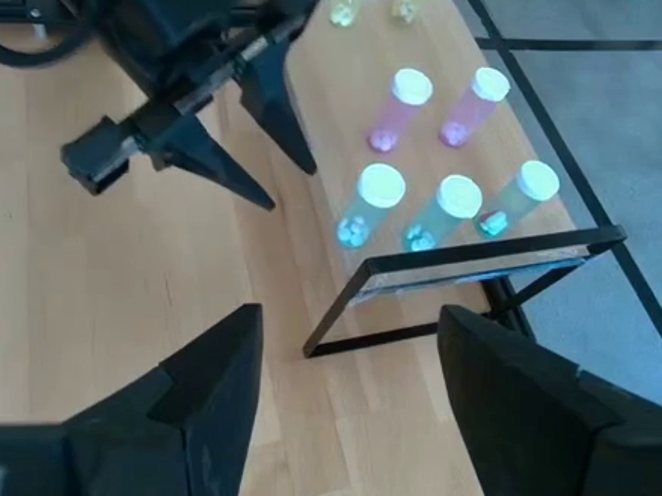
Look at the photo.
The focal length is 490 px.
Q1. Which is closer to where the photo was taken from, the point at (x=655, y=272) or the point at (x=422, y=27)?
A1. Closer: the point at (x=422, y=27)

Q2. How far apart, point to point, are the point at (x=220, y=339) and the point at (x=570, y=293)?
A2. They're about 69.8 inches apart.

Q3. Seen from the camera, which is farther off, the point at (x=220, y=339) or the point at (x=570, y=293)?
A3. That would be the point at (x=570, y=293).

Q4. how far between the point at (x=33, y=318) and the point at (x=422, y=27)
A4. Around 17.0 inches.

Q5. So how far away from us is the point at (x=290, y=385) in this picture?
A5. Looks like 16.7 inches.

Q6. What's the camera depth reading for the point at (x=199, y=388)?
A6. 2.7 inches or so.

